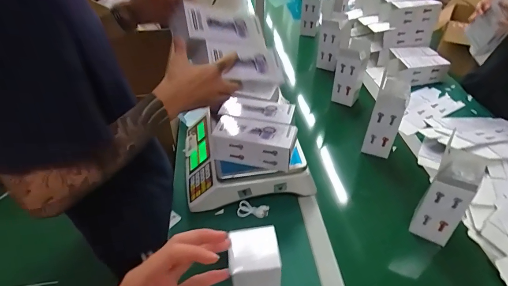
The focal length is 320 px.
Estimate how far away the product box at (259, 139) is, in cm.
68.0
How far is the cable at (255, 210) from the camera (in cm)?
73.5
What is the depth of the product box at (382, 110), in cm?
83.7
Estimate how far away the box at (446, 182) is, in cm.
64.5
